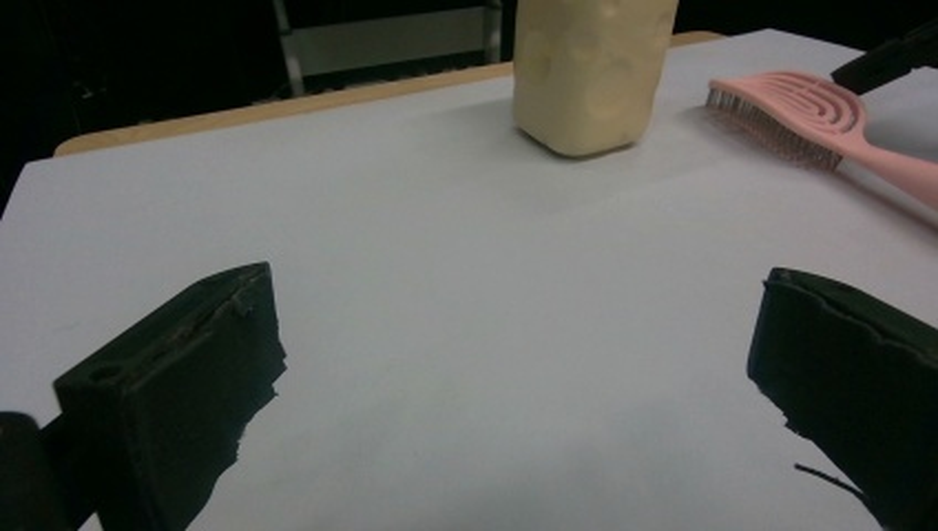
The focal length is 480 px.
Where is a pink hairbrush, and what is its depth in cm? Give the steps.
Position in the image: (801, 116)
Edge pixels: (817, 165), (843, 90)
Size in the image = sqrt((843 - 817)^2 + (165 - 90)^2) = 79 px
Physical size: about 5.9 cm
Depth = focal length * physical size / size in the image = 480 * 5.9 / 79 = 35.8 cm
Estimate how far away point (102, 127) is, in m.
1.34
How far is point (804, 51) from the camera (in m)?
0.54
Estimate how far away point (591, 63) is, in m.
0.29
